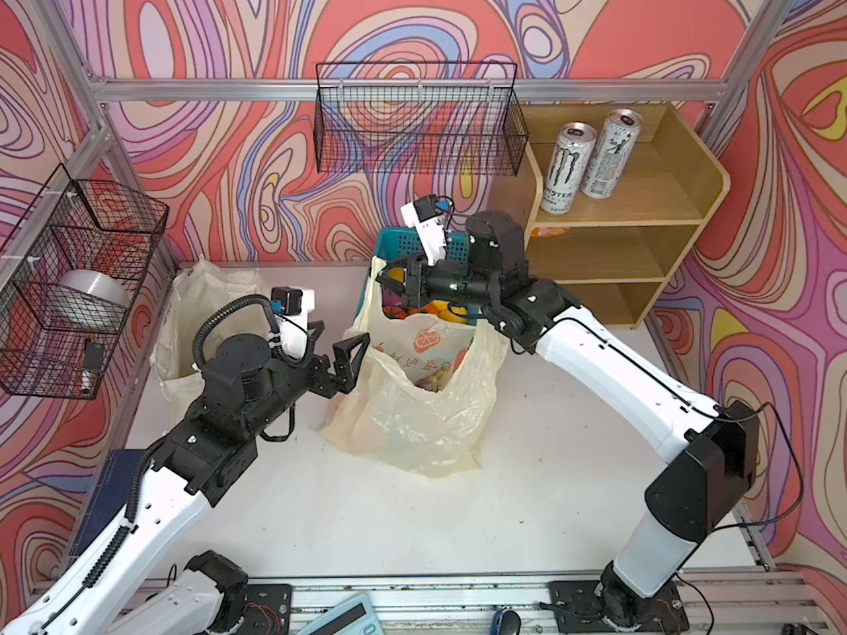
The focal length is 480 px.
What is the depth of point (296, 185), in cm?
111.3
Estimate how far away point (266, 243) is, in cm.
122.9
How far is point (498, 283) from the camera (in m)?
0.59
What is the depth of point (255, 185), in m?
1.11
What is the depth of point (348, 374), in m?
0.61
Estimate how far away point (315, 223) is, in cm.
119.2
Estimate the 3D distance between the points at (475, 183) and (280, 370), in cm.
73.5
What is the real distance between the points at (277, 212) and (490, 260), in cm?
71.5
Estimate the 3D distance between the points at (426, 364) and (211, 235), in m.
0.65
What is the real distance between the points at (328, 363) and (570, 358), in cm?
28.4
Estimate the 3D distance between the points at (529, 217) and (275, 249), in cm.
66.3
